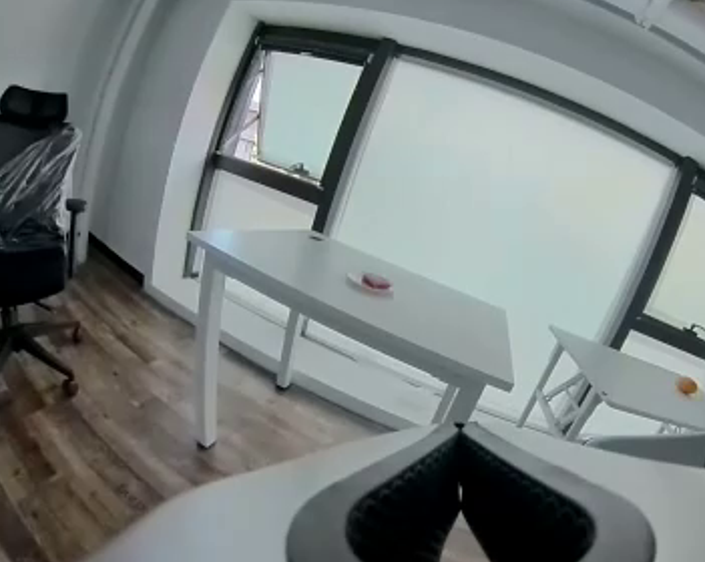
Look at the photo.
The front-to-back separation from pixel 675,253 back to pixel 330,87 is seventy centimetres.
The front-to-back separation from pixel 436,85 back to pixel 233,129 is fifty-five centimetres.
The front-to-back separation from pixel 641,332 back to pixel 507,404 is forty-one centimetres.
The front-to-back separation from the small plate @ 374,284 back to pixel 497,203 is forty-seven centimetres.
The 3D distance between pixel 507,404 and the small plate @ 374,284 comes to one hundred twenty-one centimetres.
